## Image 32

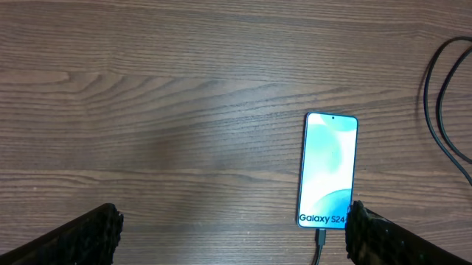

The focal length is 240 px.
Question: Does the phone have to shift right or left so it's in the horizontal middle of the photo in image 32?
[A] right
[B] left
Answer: B

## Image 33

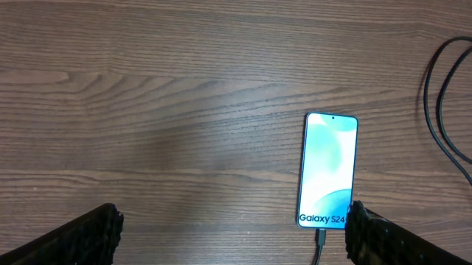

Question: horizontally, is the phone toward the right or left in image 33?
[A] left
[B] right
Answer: B

